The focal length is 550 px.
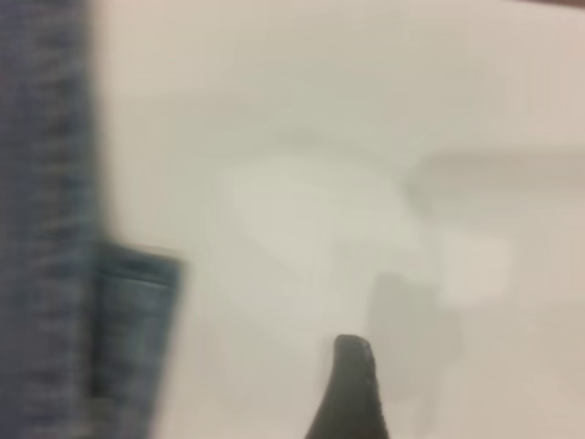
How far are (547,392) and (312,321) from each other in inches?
3.78

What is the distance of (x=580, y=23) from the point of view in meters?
0.231

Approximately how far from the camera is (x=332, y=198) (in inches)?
9.34

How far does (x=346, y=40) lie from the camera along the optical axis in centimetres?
24.2

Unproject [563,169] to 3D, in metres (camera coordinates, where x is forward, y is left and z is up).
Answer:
(0.226, -0.111, 0.022)

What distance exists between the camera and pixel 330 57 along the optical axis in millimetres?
243

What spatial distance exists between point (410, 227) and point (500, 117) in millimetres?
58

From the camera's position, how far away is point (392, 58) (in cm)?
23.9

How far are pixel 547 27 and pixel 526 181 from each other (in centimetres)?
6.5

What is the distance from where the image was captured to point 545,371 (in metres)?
0.221

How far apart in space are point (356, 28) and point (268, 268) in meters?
0.111

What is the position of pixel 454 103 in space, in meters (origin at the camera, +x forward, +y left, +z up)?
(0.234, -0.070, 0.050)

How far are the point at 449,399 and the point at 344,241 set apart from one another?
0.248 ft

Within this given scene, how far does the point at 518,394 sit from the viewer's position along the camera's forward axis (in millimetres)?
221

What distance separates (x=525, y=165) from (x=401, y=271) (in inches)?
2.60

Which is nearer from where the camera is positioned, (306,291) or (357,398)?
(357,398)

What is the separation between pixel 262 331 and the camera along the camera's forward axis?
23.1cm

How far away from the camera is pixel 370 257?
0.765ft

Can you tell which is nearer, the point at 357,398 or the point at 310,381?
the point at 357,398

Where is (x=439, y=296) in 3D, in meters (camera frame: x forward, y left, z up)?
(0.228, -0.062, -0.030)
